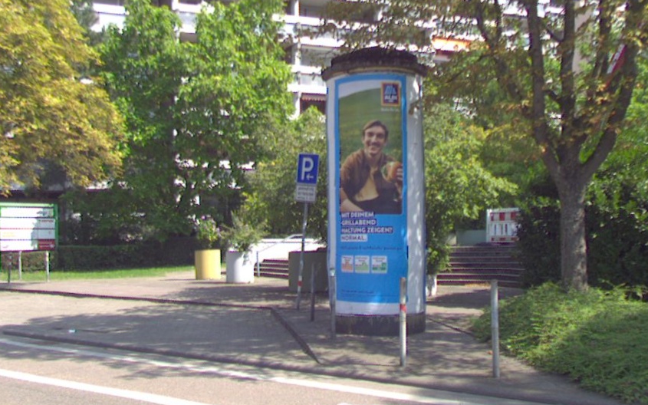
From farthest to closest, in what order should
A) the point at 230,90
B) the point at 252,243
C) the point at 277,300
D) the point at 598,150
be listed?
the point at 230,90
the point at 252,243
the point at 277,300
the point at 598,150

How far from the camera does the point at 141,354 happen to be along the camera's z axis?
11.0 m

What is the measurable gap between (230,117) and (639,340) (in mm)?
27054

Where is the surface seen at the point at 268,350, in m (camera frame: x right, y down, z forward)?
(-0.79, 2.05, 10.74)

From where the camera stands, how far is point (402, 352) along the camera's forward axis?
9.89m

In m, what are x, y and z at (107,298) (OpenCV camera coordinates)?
(-5.63, 2.44, 19.56)

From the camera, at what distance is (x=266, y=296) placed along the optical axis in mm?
18804

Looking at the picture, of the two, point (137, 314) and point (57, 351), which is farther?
point (137, 314)

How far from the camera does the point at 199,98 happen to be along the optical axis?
97.7 ft

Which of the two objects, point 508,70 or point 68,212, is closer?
point 508,70

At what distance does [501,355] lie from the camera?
8278mm

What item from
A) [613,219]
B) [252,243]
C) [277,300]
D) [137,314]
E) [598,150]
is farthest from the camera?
[252,243]

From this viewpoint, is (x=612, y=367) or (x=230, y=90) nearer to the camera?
(x=612, y=367)

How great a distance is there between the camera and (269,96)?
31.6 metres

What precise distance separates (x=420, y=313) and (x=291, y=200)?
577 centimetres

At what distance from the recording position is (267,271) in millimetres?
28174

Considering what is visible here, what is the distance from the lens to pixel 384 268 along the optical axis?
11.3 metres

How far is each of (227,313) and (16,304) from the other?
699 centimetres

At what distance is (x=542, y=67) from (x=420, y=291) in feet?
11.7

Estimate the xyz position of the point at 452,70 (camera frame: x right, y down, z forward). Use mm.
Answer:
(1905, -1910, 11611)

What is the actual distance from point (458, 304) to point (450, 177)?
2.73 m

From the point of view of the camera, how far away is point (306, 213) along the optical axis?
1875 cm

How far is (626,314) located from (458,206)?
8817mm
